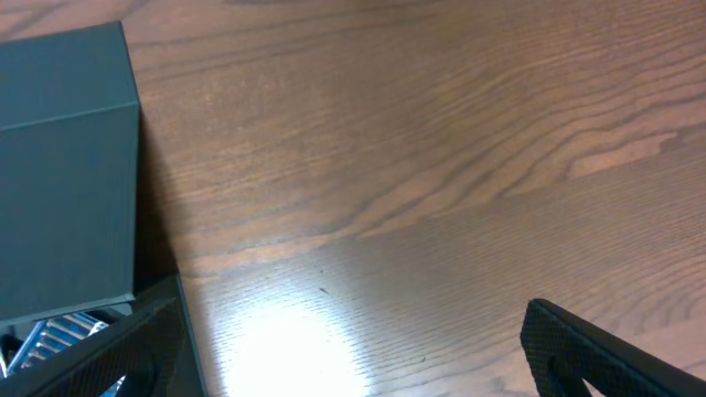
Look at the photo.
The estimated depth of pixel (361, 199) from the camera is 353 mm.
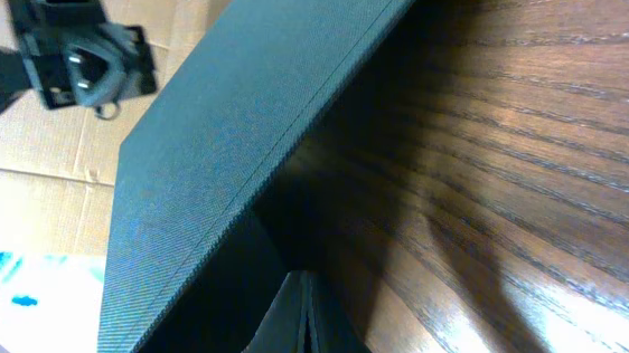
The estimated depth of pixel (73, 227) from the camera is 970 mm.
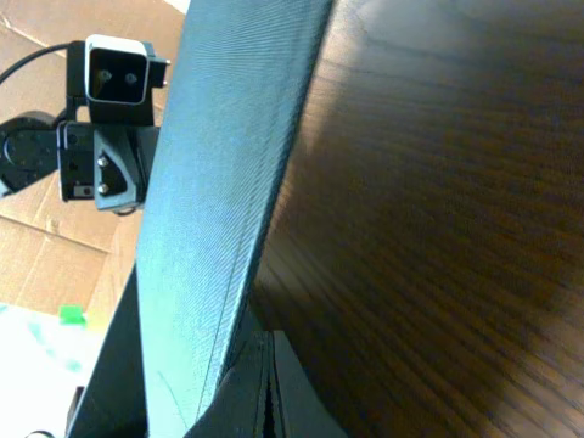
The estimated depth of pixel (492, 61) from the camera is 166 mm.
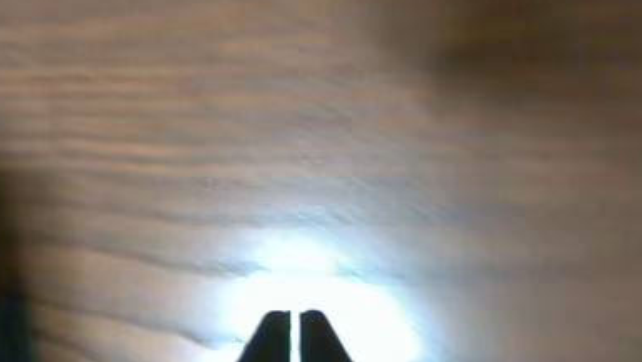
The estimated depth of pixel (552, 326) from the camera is 152 mm.
